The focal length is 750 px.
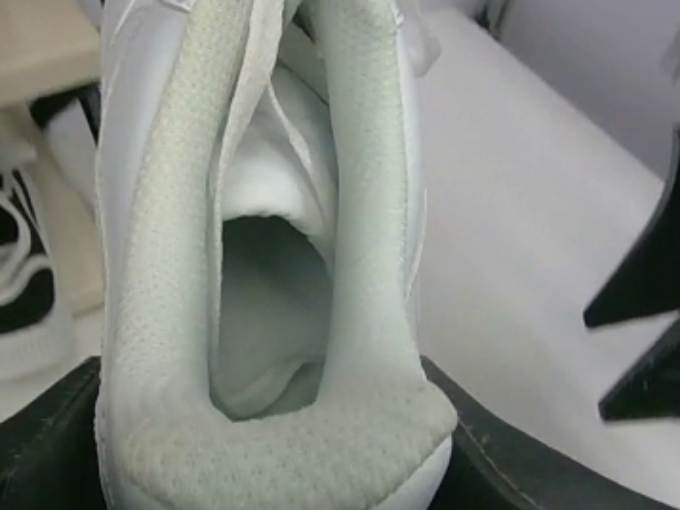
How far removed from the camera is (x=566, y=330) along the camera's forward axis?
0.619 metres

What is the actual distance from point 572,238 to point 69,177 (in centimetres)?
44.7

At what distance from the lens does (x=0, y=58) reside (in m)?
0.393

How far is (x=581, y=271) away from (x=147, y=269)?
60.8 cm

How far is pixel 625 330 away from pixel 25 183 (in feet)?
1.596

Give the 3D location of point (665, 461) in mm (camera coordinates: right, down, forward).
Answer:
(231, 148, 553)

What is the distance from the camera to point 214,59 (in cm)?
11.7

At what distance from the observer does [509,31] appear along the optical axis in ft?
3.163

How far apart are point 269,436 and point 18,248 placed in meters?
0.421

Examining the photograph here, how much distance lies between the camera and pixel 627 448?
555 mm

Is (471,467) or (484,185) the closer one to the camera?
(471,467)

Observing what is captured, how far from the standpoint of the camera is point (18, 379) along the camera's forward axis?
1.689 feet

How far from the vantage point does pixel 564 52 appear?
2.970 ft

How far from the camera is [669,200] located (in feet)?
1.377

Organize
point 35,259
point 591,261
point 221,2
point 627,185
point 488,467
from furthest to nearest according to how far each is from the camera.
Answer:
point 627,185 > point 591,261 > point 35,259 > point 221,2 > point 488,467

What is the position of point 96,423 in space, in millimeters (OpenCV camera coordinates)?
(-39, 27, 114)

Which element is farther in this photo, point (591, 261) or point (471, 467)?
point (591, 261)

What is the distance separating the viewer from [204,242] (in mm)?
112

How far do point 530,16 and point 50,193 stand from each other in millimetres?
618

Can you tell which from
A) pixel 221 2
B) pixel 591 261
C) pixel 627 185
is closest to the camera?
pixel 221 2

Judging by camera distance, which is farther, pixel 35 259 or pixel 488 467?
pixel 35 259

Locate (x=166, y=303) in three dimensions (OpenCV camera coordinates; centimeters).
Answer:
(-2.5, 0.7, 10.4)

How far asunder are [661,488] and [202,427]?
1.710ft
